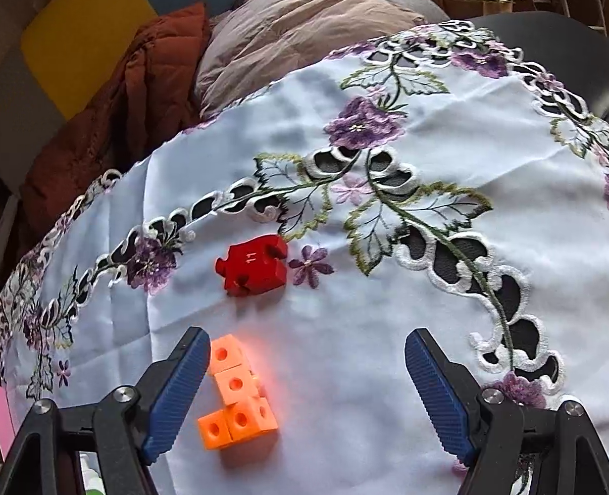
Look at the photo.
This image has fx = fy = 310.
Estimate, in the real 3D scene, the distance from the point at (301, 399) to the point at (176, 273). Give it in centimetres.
13.4
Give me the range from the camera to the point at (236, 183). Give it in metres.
0.246
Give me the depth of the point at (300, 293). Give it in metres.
0.186
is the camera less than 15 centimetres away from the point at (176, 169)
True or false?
False.
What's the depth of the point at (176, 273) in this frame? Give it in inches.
8.8
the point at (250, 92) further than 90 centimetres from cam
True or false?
False.
